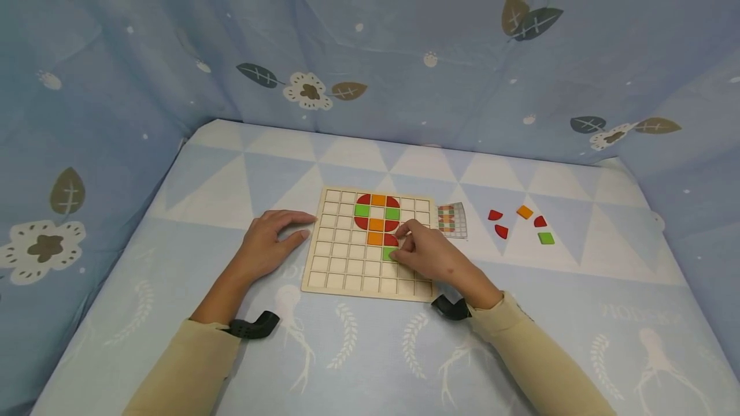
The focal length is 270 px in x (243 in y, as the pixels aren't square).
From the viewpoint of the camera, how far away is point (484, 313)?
360mm

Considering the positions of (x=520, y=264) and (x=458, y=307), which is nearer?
(x=458, y=307)

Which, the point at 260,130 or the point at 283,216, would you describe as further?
the point at 260,130

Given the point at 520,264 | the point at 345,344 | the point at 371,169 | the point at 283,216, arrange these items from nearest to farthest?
the point at 345,344, the point at 283,216, the point at 520,264, the point at 371,169

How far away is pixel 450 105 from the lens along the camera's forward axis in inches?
20.33

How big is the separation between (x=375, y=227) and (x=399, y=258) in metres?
0.088

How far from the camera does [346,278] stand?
0.452 metres

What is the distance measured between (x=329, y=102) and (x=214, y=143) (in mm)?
259

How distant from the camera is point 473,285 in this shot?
0.368m

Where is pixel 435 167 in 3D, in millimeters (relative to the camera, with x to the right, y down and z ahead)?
(140, -102, 607)

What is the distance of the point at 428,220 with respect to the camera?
0.526 m

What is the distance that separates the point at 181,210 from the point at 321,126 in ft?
1.073

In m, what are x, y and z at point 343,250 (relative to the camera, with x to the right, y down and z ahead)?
(-0.051, 0.080, 0.477)

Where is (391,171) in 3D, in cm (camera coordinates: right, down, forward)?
(3.9, -8.7, 58.0)

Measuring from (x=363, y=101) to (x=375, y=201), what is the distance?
21.2 centimetres

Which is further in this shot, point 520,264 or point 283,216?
point 520,264

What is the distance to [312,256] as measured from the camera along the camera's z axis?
0.463 meters

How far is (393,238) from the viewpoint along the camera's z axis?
0.493m

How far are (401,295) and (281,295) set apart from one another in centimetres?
19.1

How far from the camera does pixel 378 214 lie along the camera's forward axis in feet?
1.697

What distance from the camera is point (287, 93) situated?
509 millimetres

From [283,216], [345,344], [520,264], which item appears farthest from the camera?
[520,264]

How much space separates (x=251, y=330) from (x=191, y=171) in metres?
0.355
